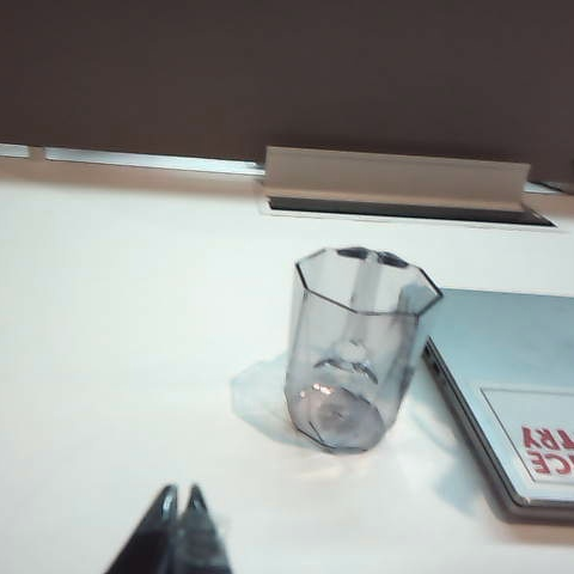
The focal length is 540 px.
**The cup seen at (359, 347), left or right of the fingertips, and how much?
A. left: 0.073 metres
B. right: 0.073 metres**
B

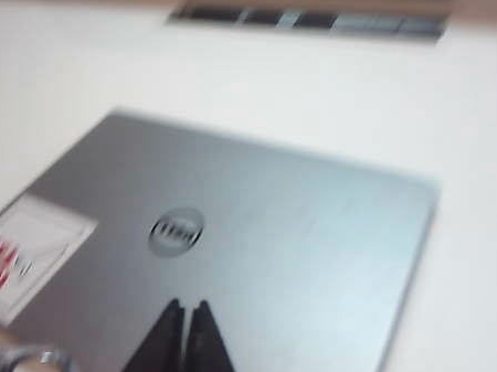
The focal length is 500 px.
**The laptop lid seen at (297, 237), left or right of the fingertips, and how much?
A. right: 0.047 metres
B. left: 0.047 metres**
A

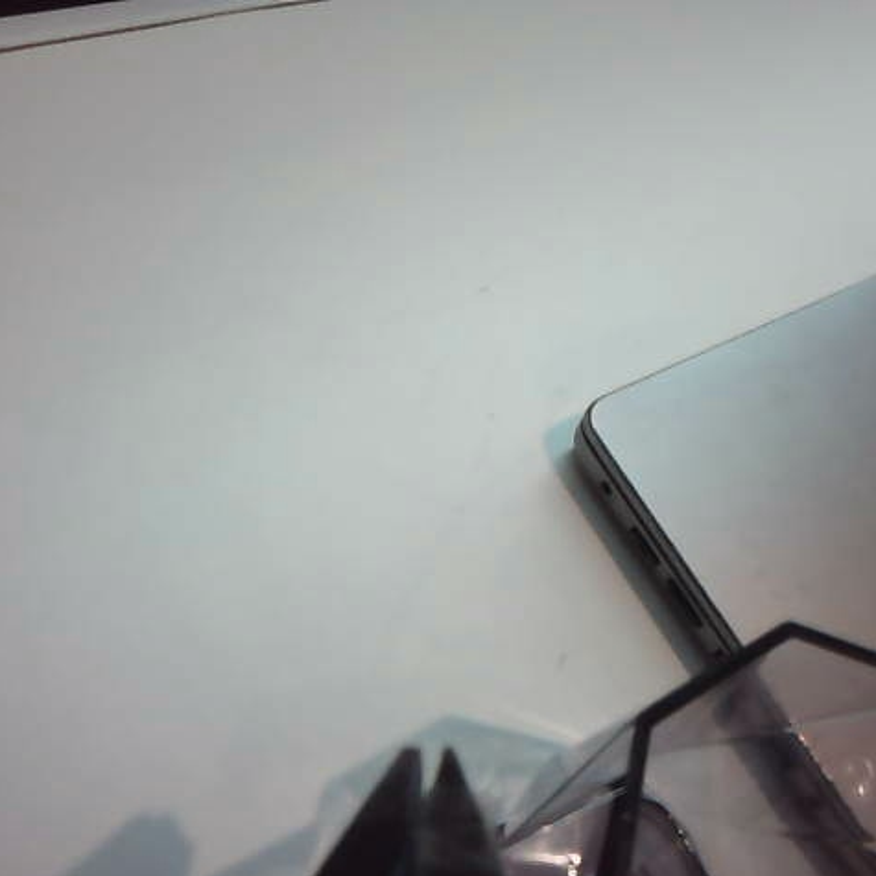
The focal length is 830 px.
**The cup seen at (790, 775), left or right of the fingertips, and how much?
A. left: 0.081 metres
B. right: 0.081 metres**
B

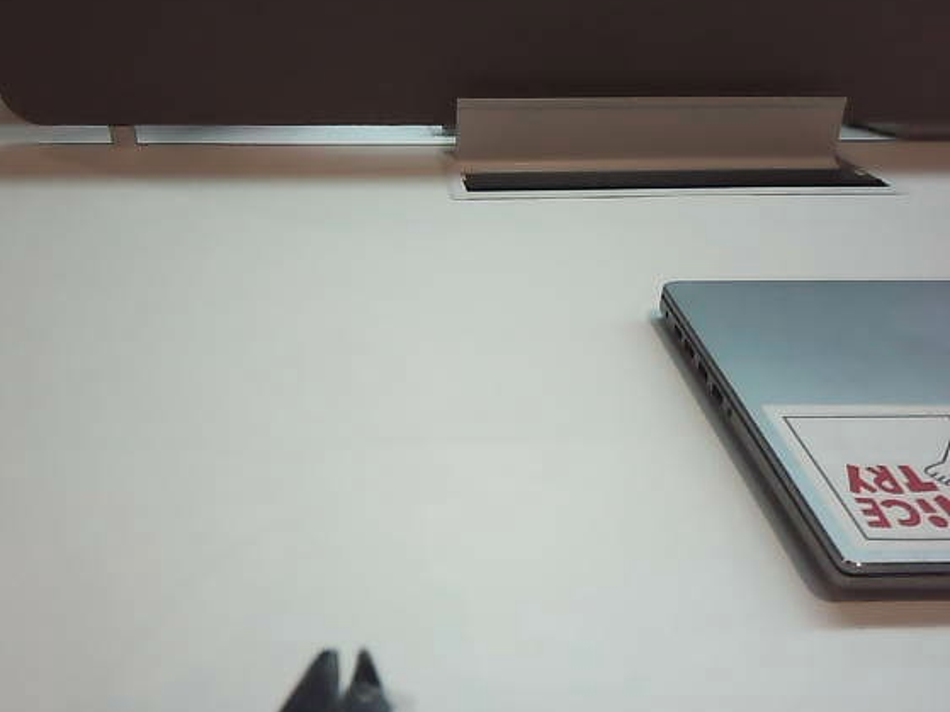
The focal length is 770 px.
**The laptop seen at (814, 352), left or right of the fingertips, and how much?
A. left: 0.207 metres
B. right: 0.207 metres**
B

